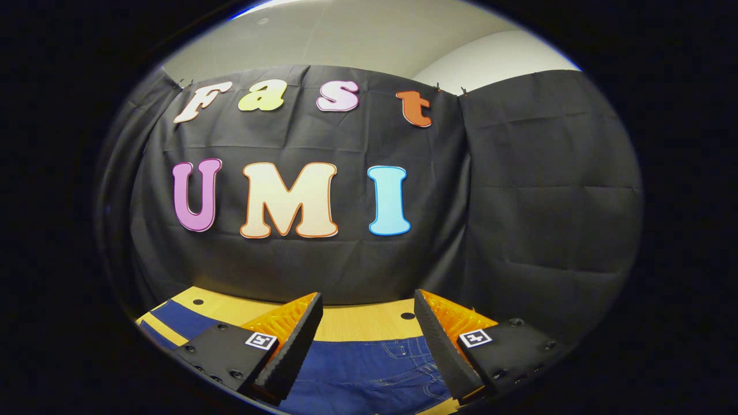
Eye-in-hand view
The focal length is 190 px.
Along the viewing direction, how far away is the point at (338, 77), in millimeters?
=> 663 mm
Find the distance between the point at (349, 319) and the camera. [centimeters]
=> 53.0 cm
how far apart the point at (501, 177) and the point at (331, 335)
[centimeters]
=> 98.2 cm
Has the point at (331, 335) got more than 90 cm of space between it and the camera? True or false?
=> False
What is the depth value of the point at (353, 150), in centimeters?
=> 64.6 cm
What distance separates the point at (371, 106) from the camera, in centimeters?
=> 69.1 cm
